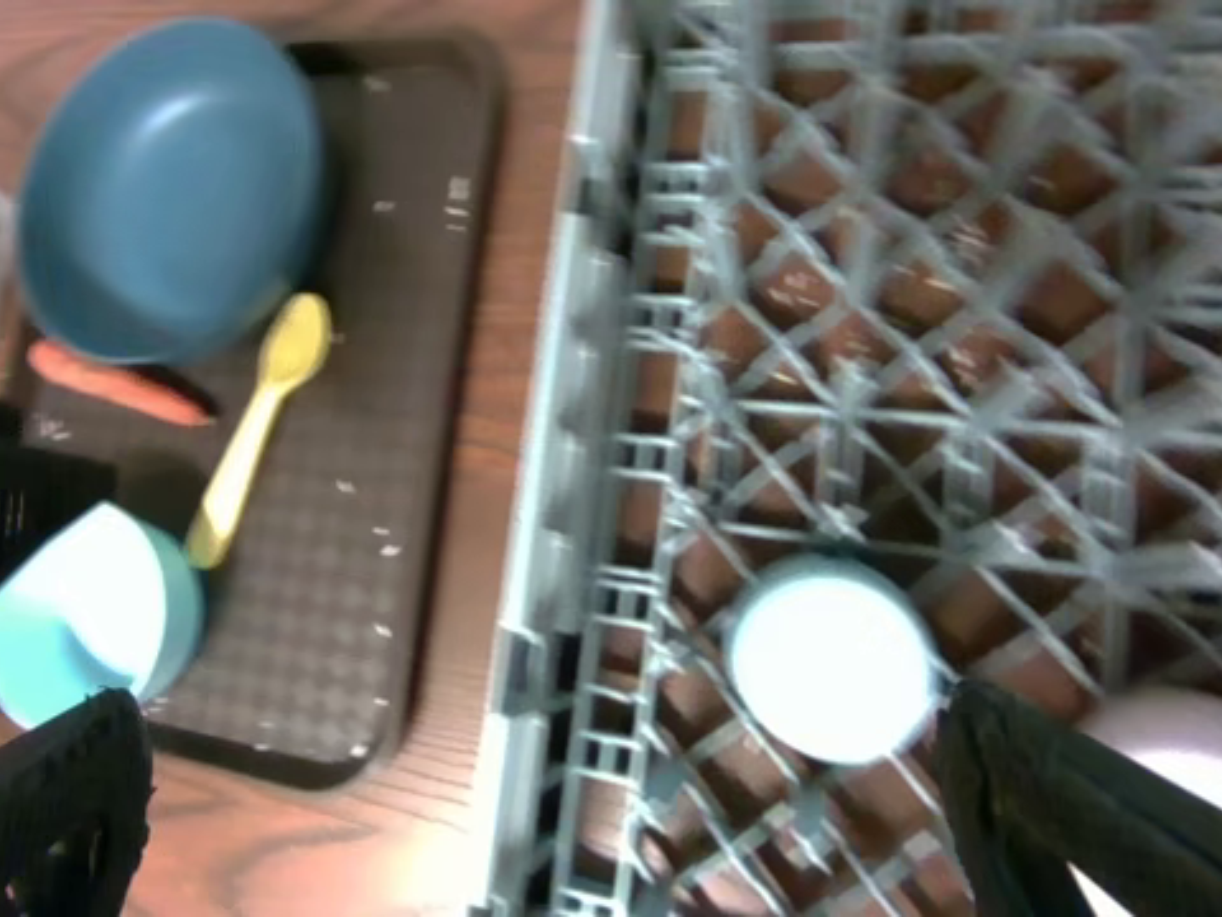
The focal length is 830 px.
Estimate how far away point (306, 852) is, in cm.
40.9
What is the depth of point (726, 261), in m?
0.371
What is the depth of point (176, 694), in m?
0.447
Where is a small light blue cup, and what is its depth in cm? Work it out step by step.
Location: (90, 622)
Edges: (2, 710), (179, 550)
Span in pixels = √((179 - 2)² + (710 - 550)²) = 239 px
Actual span ≈ 13.1 cm
Depth = focal length × actual span / span in pixels = 830 × 13.1 / 239 = 45.5 cm
